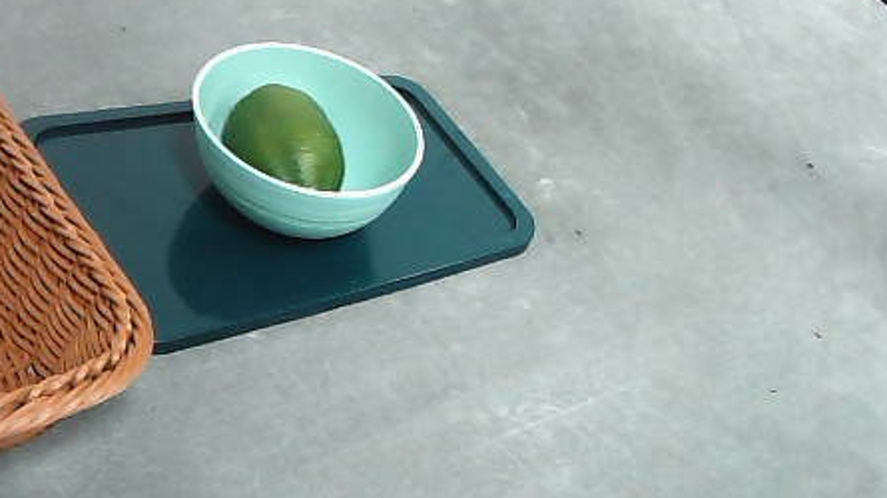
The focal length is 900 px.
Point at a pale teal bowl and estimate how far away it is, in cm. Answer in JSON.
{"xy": [381, 118], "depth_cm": 50.1}
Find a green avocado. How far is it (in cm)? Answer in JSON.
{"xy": [282, 134], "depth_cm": 45.8}
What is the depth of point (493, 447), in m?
0.44
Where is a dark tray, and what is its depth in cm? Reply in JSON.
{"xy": [457, 216], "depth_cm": 54.1}
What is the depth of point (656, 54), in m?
0.75
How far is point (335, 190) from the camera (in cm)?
47.3
